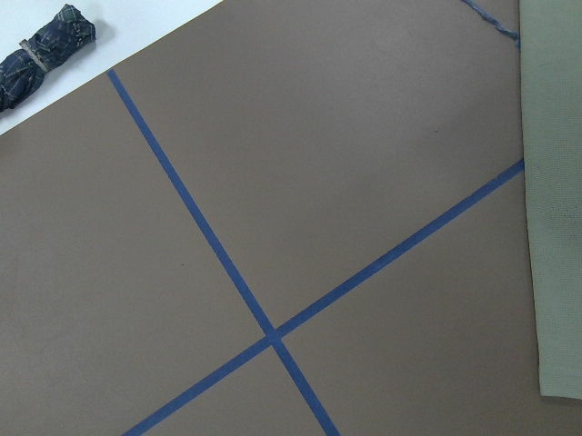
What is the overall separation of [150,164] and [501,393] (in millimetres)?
414

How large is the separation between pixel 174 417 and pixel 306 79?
0.38m

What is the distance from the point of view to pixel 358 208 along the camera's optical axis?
42.8 cm

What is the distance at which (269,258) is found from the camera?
42.1 centimetres

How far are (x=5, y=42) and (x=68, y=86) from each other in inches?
6.51

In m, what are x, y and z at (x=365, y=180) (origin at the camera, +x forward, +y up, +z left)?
(0.438, 0.042, -0.076)

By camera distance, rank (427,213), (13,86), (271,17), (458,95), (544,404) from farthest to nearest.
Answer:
(13,86), (271,17), (458,95), (427,213), (544,404)

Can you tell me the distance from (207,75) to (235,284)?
0.26 meters

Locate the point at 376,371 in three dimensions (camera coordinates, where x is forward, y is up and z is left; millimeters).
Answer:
(372, -133, -75)

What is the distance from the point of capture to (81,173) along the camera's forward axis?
48.6cm

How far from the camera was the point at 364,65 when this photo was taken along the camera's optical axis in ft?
1.60

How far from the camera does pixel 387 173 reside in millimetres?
437

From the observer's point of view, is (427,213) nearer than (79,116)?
Yes

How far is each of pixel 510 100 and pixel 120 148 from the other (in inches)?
17.14

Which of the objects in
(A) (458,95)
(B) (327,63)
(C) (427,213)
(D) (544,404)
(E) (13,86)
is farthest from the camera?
(E) (13,86)

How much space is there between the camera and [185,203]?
0.46 m

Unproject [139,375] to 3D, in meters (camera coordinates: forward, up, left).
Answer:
(0.397, -0.146, 0.143)

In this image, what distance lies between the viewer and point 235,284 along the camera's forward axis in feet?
1.37

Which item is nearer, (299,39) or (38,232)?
(38,232)

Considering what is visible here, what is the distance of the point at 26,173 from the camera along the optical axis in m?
0.50

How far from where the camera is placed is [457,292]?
1.268 feet

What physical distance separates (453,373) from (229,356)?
7.82 inches
